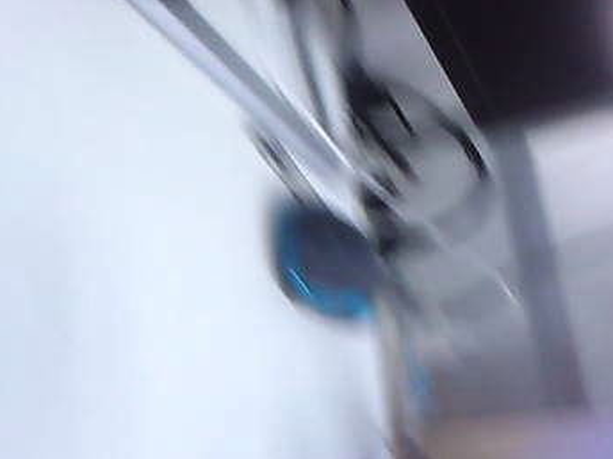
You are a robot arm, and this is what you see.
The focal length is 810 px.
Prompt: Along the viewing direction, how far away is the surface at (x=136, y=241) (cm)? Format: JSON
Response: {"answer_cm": 28.6}

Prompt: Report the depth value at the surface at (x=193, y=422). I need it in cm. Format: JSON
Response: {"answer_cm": 29.8}

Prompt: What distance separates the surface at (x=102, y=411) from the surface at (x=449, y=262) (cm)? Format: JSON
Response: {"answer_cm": 58.3}

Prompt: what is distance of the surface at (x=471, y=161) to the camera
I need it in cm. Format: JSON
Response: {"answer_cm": 81.0}

